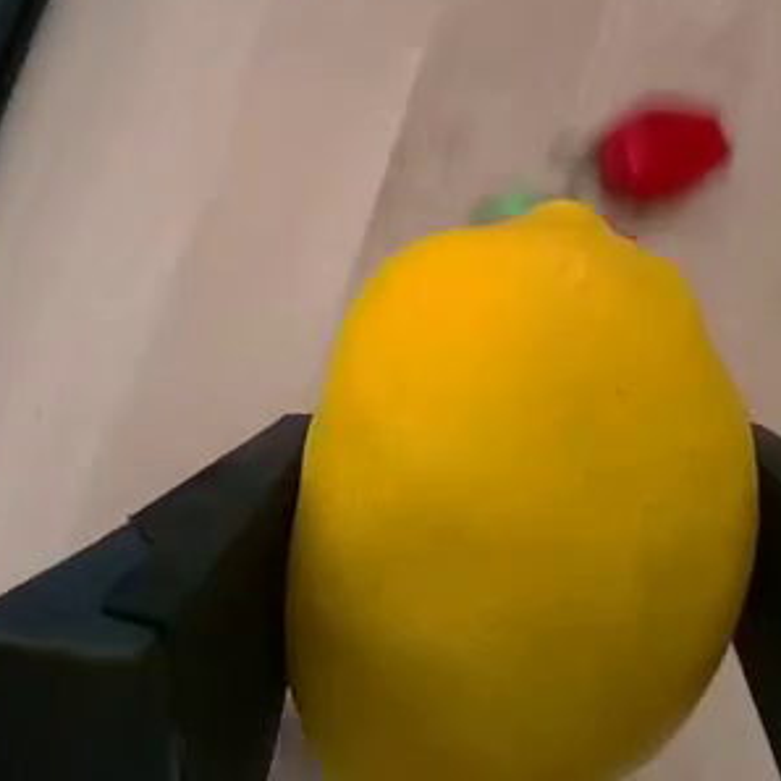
For which would a laser rangefinder at the camera measure a shorter light flight time: the red pepper at pixel (664, 148) or the yellow lemon?
The yellow lemon.

Would the camera flash's light be weaker by the time it reached the yellow lemon than at the red pepper at pixel (664, 148)?
No.

Which direction, right or left, is a sideways-moving arm going if it passes over the yellow lemon before the red pepper at pixel (664, 148)?
Right.

Taking the top-left corner as the origin, which would have the maximum y pixel coordinate, the yellow lemon or the red pepper at pixel (664, 148)?
The yellow lemon.

If you index the photo as a matrix with rows counted from the top, does the red pepper at pixel (664, 148) sit in a later row than the yellow lemon?
No.

If the picture were mirrored vertically, on which side of the red pepper at pixel (664, 148) would the yellow lemon show up, right or left?
Left.

